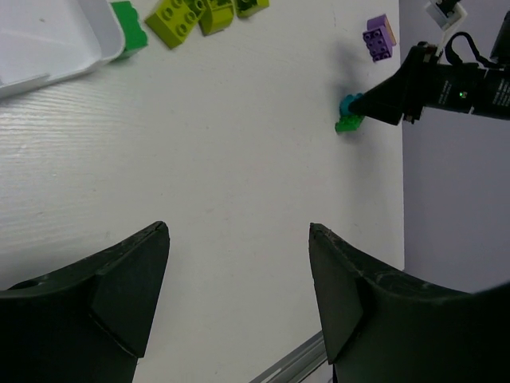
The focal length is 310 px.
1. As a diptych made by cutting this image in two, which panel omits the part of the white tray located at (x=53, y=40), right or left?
Right
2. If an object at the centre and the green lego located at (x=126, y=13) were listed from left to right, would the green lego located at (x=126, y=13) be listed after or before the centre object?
Before
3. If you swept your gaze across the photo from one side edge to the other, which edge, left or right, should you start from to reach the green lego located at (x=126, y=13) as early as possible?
Left
